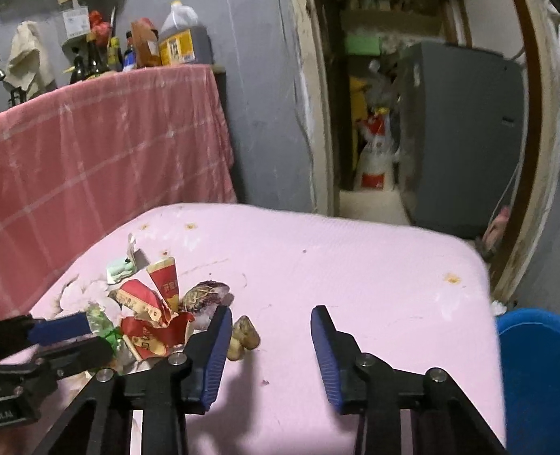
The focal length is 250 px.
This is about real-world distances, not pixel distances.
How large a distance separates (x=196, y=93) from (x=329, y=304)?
20.28 inches

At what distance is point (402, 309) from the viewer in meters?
0.148

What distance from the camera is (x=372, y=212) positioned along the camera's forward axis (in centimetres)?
125.8

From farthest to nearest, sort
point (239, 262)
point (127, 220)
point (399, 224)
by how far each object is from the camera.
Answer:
point (399, 224)
point (127, 220)
point (239, 262)

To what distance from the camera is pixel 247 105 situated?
2.004ft

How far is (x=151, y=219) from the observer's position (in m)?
0.297

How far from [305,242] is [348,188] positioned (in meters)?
1.367

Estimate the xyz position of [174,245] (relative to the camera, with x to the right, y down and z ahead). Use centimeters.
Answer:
(-11.4, 1.8, 25.1)

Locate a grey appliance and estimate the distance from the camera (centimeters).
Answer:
(465, 139), 72.4 centimeters

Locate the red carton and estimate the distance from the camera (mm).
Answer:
(149, 326), 131 mm

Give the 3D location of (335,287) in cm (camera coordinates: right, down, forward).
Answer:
(4.2, 4.4, 17.8)

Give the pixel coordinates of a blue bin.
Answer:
(546, 399)

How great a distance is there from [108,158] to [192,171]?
0.208 meters

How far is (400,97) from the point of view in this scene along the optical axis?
43.62 inches

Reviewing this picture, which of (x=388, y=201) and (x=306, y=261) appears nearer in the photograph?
(x=306, y=261)

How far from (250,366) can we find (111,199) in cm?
34.8

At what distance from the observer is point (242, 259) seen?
0.226m

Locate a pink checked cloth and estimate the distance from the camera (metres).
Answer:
(100,148), 0.293 metres

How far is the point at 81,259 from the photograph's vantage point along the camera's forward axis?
25.3 cm

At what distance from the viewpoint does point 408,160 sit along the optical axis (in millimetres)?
1101

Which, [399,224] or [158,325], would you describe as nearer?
[158,325]
